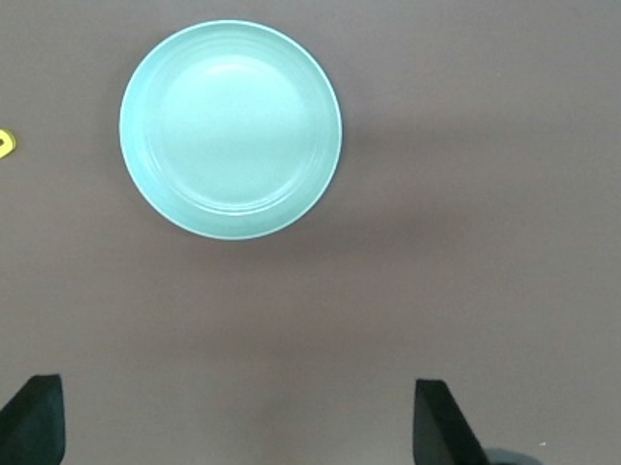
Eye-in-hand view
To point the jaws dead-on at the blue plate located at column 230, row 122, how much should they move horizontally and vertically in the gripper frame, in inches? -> left by 1.4 inches and up by 2.6 inches
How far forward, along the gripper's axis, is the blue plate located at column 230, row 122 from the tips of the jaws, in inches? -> around 15.4 inches
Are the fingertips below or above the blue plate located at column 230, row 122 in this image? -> below
